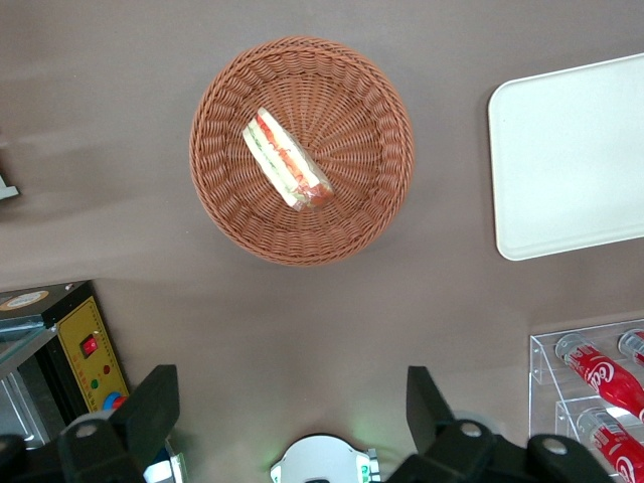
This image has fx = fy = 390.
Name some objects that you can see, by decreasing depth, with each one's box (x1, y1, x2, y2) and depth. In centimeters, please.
- clear acrylic rack: [529, 319, 644, 481]; 70.2 cm
- white tray: [489, 54, 644, 261]; 56.4 cm
- red soda bottle: [555, 333, 644, 421]; 54.8 cm
- red soda bottle: [577, 408, 644, 483]; 53.1 cm
- brown wicker basket: [190, 36, 414, 266]; 52.8 cm
- black and yellow machine: [0, 281, 128, 448]; 51.9 cm
- wrapped sandwich: [243, 108, 333, 211]; 46.3 cm

